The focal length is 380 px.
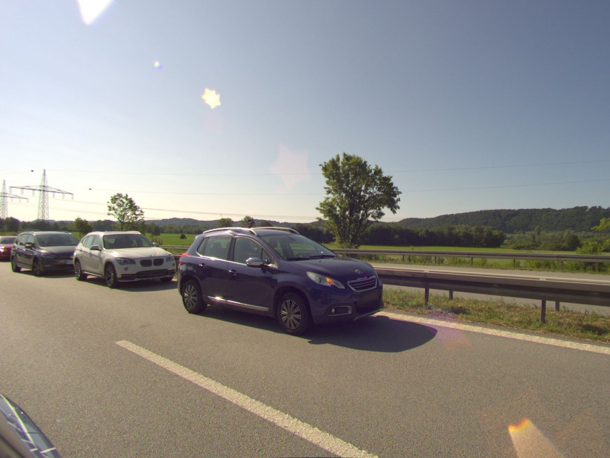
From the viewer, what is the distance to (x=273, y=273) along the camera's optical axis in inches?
222

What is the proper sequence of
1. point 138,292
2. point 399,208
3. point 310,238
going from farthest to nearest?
point 399,208 → point 138,292 → point 310,238

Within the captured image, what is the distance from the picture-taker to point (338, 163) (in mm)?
30775

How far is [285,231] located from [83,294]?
610 centimetres

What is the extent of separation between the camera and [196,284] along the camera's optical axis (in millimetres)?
6899

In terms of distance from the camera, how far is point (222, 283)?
641 centimetres

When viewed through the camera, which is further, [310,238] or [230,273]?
[310,238]

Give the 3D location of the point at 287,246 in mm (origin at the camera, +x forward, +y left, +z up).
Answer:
(7462, 330, -326)

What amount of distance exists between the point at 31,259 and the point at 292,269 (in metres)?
13.7

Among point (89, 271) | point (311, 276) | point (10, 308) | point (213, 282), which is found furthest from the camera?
point (89, 271)

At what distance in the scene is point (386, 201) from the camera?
29.1 meters

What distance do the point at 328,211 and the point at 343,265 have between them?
24.3 metres

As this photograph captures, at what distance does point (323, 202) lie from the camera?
29.8 m

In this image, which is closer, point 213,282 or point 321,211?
point 213,282

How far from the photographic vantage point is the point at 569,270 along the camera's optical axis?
16162 mm

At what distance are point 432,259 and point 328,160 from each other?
36.6ft

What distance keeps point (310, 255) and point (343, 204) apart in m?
25.6

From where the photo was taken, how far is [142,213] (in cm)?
6667

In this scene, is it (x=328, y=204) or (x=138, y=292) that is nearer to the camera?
(x=138, y=292)

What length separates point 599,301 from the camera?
508 centimetres

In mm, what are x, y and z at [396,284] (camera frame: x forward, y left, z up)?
(7323, -1776, -1038)

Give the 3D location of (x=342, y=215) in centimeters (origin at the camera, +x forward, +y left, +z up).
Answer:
(2956, -298, 108)

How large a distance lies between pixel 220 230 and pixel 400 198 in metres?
25.3
